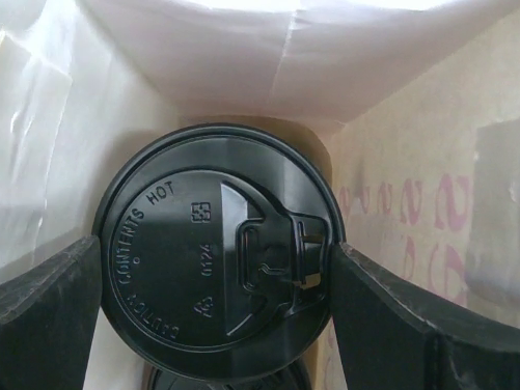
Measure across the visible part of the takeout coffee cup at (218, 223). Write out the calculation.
Actual span ~ 8.3 cm
Edge pixels: (209, 124), (233, 380)
Span in the image = sqrt((233 - 209)**2 + (380 - 124)**2) = 257 px
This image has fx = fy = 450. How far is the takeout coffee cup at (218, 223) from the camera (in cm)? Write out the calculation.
Depth = focal length * actual span / span in the image = 450 * 8.3 / 257 = 14.5 cm
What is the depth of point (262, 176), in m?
0.14
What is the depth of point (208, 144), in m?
0.14
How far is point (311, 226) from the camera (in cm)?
14.2
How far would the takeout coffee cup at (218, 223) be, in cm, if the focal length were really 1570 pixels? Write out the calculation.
Depth = focal length * actual span / span in the image = 1570 * 8.3 / 257 = 50.7 cm
